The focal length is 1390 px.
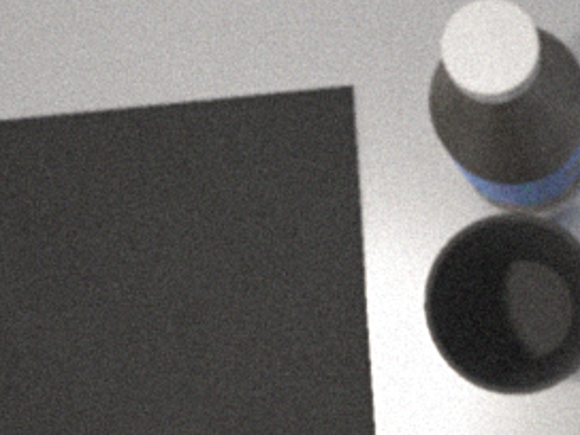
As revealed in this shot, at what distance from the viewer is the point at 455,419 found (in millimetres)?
648

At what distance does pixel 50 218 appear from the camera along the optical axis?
0.70 meters

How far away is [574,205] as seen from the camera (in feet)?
2.12

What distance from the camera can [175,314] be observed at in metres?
0.68

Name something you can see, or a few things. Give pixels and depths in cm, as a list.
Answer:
- bottle [510,107]: 45.6 cm
